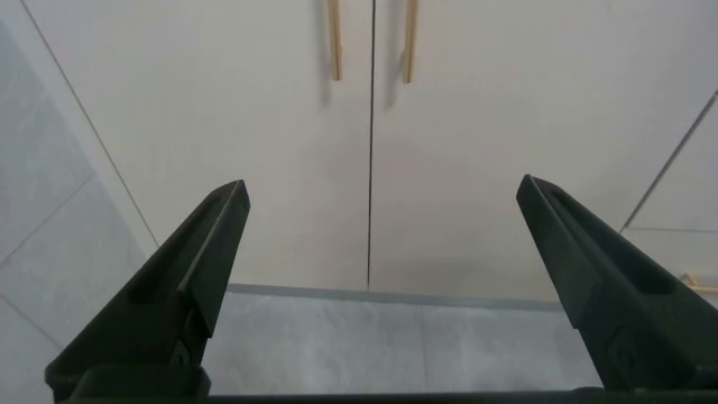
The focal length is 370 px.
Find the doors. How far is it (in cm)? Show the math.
Position in the image: (505, 135)
Endpoints: (375, 146), (672, 151)
Size in the image = √((672 − 375)² + (151 − 146)²) = 297 px
Physical size ≈ 38.1 cm
Distance from the camera = focal length × physical size / size in the image = 370 × 38.1 / 297 = 47.5 cm
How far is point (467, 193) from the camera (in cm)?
52.7
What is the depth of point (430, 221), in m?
0.568
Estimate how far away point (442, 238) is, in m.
0.591
